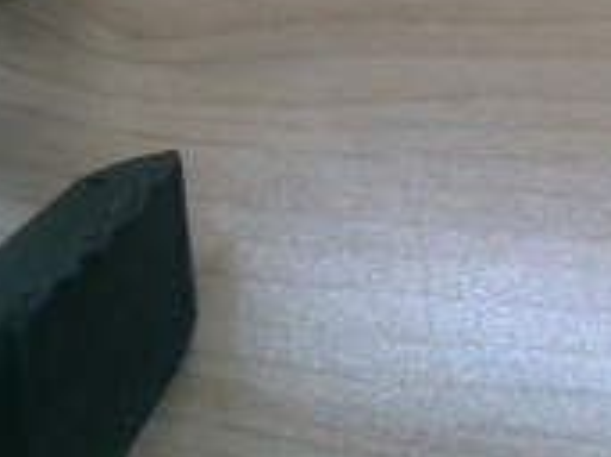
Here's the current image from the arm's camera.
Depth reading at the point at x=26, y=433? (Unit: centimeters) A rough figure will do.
The depth is 7 cm.
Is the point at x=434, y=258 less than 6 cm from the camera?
no
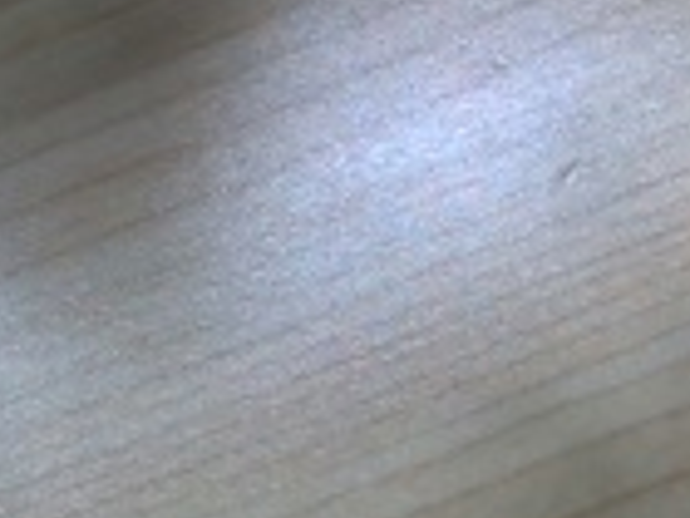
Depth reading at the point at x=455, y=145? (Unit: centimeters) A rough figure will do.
The depth is 12 cm.
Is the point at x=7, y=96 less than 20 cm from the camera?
yes
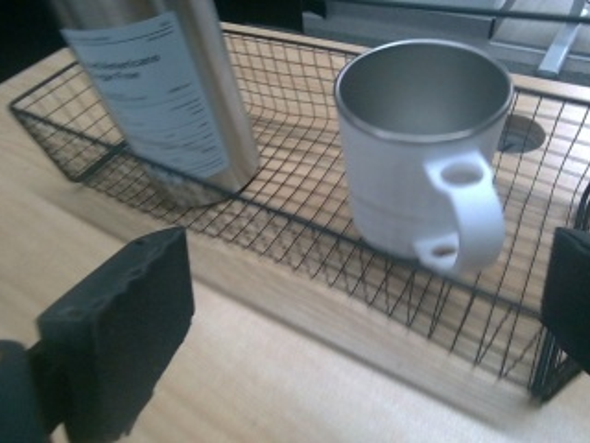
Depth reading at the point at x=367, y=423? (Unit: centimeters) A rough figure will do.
The depth is 19 cm.
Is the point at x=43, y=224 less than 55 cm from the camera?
yes
